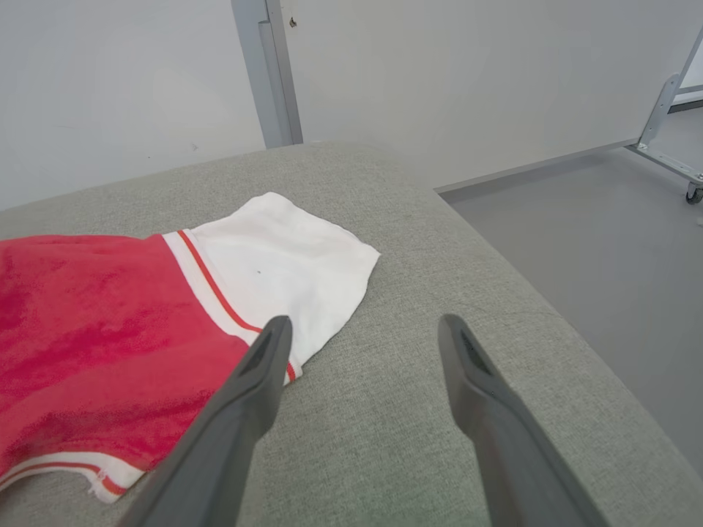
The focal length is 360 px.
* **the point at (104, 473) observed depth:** 153 millimetres.
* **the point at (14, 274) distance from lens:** 184 millimetres.
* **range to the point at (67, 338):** 183 millimetres.
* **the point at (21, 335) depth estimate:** 180 millimetres.
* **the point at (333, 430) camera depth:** 171 millimetres.
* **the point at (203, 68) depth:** 468 millimetres.
